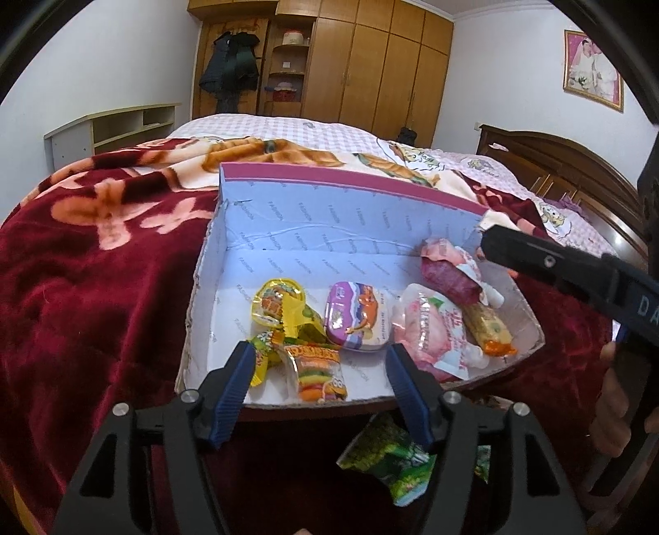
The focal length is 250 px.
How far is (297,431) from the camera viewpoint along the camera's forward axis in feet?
0.474

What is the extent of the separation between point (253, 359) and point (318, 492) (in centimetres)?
9.8

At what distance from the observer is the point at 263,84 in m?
2.358

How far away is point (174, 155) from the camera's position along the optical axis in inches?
14.40

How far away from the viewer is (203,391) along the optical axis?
3.00 inches

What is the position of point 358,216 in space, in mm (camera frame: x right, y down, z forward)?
(39, -62, 234)

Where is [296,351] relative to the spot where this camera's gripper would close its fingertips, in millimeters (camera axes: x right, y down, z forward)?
(-13, 7, 15)

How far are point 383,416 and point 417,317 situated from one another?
7.4 centimetres

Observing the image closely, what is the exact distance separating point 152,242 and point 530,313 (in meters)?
0.376

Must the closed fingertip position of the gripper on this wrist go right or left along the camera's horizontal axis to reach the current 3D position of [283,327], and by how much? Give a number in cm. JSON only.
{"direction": "left", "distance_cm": 2.2}

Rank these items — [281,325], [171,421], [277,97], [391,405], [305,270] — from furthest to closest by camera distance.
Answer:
1. [277,97]
2. [305,270]
3. [281,325]
4. [391,405]
5. [171,421]

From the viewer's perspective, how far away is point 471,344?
185mm

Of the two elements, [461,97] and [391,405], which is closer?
[391,405]

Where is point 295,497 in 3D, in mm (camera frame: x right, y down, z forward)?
(-14, 130, 110)

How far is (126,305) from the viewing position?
151 millimetres

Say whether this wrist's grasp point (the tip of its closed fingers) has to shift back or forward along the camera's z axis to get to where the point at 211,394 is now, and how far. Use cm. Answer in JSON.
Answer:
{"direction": "back", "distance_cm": 5.6}

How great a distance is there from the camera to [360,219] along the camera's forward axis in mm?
236

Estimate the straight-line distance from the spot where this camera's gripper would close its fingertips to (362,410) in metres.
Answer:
0.047

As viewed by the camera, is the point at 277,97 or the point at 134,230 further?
the point at 277,97

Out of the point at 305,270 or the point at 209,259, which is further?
the point at 305,270

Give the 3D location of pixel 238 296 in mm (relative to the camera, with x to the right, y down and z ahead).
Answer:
(-66, 12, 200)

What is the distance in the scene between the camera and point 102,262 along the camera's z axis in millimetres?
181

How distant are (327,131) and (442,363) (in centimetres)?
93.7

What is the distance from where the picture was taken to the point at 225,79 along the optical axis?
2090mm

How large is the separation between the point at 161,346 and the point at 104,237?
0.605ft

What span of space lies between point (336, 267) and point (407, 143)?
287.6cm

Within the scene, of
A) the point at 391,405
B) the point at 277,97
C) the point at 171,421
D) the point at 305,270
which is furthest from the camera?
the point at 277,97
